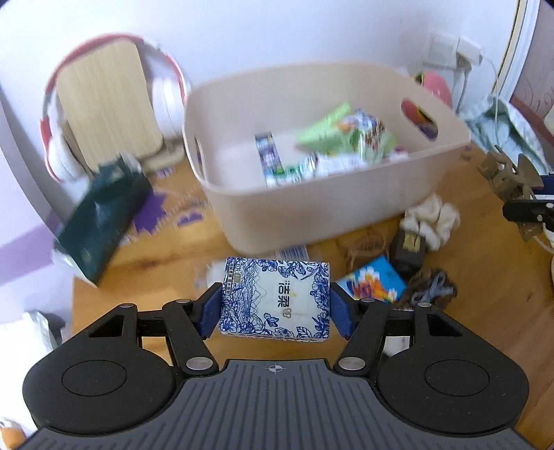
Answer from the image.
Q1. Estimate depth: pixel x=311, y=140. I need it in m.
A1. That's 0.322 m.

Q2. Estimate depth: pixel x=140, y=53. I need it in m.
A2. That's 0.259 m.

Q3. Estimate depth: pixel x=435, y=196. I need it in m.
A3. That's 0.263 m.

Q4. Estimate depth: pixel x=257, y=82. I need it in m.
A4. That's 0.294 m.

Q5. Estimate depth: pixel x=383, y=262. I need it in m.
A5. That's 0.249 m.

